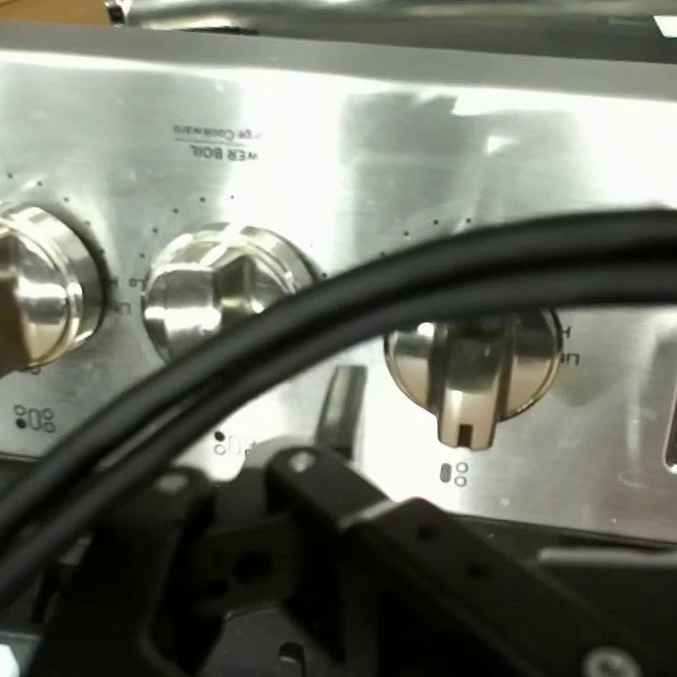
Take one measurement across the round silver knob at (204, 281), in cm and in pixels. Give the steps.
Actual size ~ 4.5 cm
Edge pixels: (142, 316), (283, 239)
Apparent size = sqrt((283 - 142)**2 + (316 - 239)**2) = 161 px
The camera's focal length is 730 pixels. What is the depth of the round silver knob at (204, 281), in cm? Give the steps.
Distance = focal length * actual size / apparent size = 730 * 4.5 / 161 = 20.4 cm
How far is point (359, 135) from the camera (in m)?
0.20
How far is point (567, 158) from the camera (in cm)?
19.6
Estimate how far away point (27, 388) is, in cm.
24.2
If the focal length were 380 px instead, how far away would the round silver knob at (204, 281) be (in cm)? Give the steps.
Distance = focal length * actual size / apparent size = 380 * 4.5 / 161 = 10.6 cm
